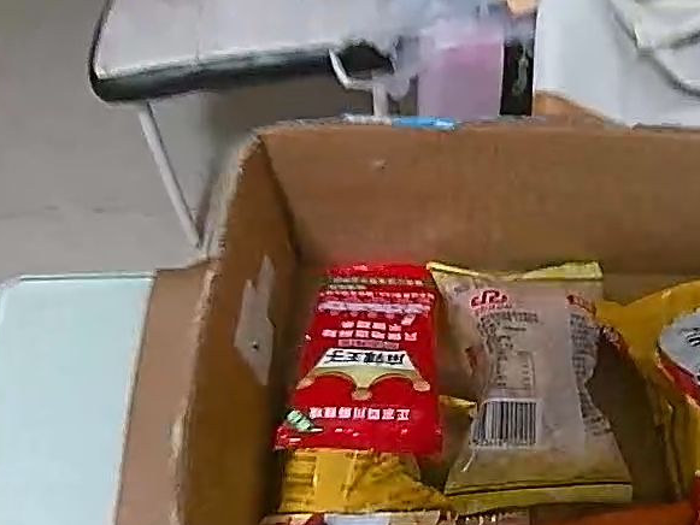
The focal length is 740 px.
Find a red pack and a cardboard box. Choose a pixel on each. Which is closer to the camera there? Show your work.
Red pack: pixel (366, 369), depth ≈ 28.4 cm
Cardboard box: pixel (660, 206), depth ≈ 31.9 cm
Compare the depths: 28.4 < 31.9
Closer to the camera: red pack
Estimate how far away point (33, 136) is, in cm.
129.5
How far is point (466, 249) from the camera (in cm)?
35.3
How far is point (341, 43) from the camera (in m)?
0.82
